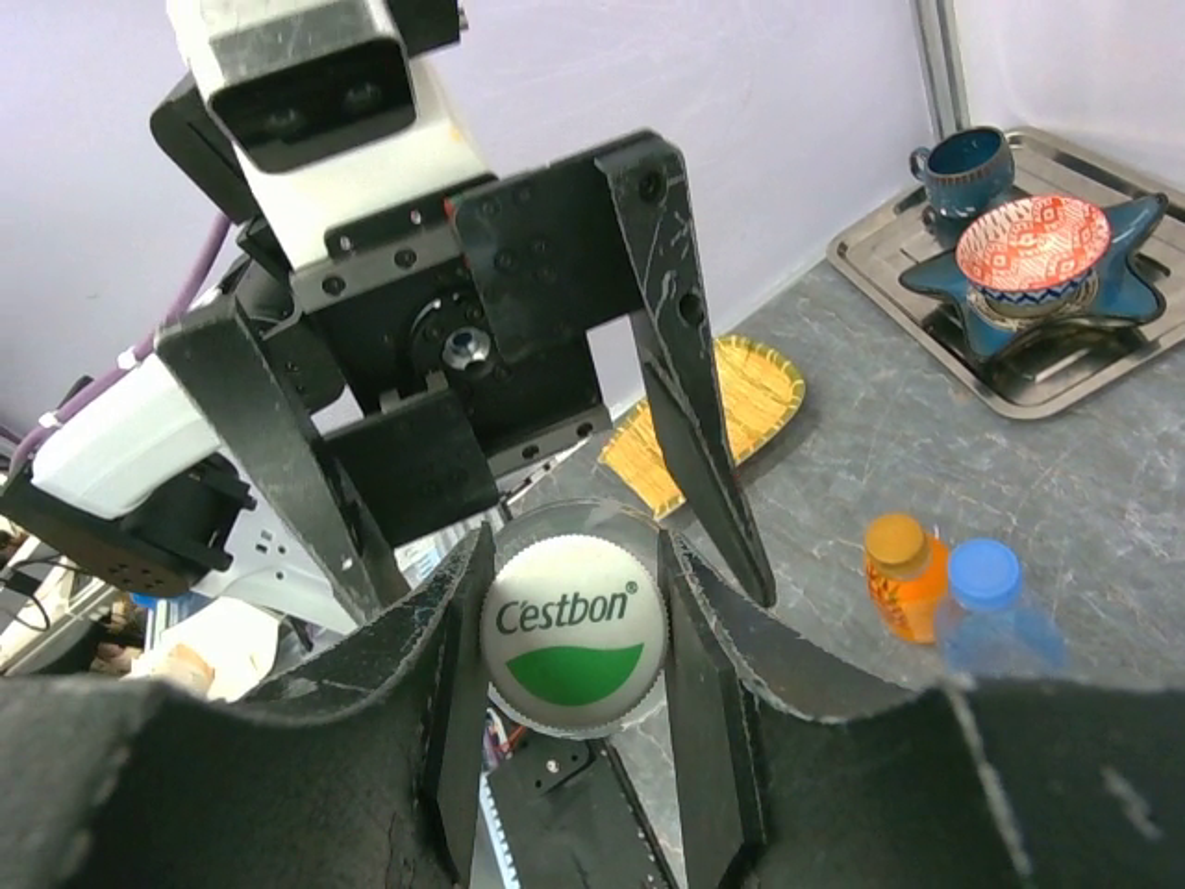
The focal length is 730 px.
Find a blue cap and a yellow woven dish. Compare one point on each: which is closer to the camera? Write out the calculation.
Blue cap: at (982, 569), depth: about 34.8 cm
Yellow woven dish: at (763, 388), depth: about 75.9 cm
Comparison: 34.8 < 75.9
Closer: blue cap
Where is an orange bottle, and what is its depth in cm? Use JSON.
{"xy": [902, 556], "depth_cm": 47.9}
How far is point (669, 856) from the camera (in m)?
0.556
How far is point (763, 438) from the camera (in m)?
0.704
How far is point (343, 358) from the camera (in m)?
0.208
